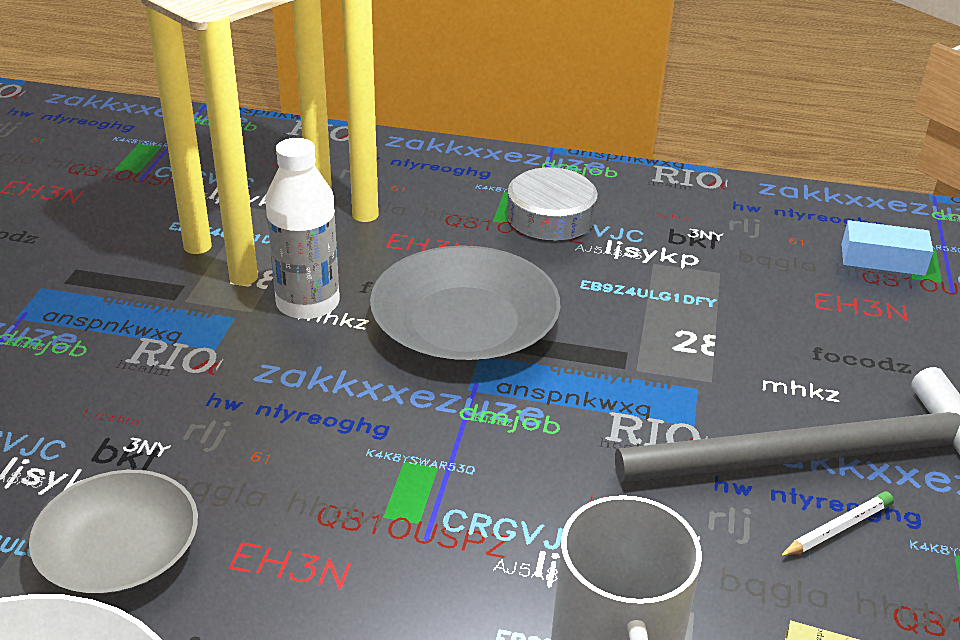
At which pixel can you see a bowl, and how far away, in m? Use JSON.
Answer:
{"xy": [113, 531], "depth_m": 0.784}

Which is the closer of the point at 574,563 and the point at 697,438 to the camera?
the point at 574,563

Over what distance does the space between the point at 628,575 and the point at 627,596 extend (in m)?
0.020

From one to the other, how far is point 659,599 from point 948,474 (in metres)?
0.338

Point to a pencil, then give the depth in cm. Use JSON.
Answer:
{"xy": [840, 523], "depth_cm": 79.9}

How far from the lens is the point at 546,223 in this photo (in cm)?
106.8

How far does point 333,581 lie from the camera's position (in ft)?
2.495

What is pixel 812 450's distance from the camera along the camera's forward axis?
2.769ft

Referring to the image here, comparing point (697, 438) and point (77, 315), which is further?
point (77, 315)

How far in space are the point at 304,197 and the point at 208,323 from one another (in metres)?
0.146

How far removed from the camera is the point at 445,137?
1.237 m

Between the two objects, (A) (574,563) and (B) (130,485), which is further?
(B) (130,485)

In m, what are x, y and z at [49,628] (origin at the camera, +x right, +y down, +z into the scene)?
(-0.246, 0.176, 0.659)

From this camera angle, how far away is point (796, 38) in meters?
3.168

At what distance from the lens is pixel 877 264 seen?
1.059 meters

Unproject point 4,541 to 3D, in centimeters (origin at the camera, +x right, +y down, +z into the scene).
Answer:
(-32.1, 15.0, 78.0)

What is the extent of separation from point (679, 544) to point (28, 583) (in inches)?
16.54

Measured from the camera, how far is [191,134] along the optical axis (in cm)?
98.5

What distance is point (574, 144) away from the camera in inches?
95.48
